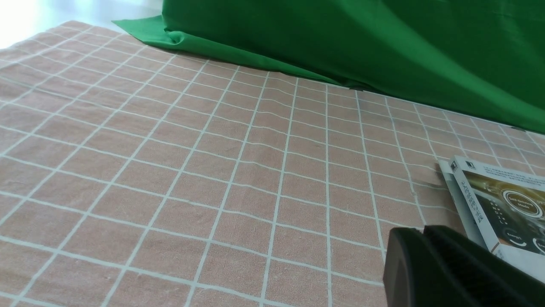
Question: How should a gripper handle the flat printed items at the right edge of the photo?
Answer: Grip them gently by an edge so they don't bend or slide.

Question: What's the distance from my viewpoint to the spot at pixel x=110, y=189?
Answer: 37.2 cm

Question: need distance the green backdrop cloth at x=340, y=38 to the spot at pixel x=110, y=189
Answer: 42.5 cm

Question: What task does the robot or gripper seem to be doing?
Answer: Possibly reaching toward the items on the right

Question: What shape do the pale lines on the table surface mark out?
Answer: Squares in a grid

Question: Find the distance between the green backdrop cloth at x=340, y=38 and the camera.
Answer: 62.2 cm

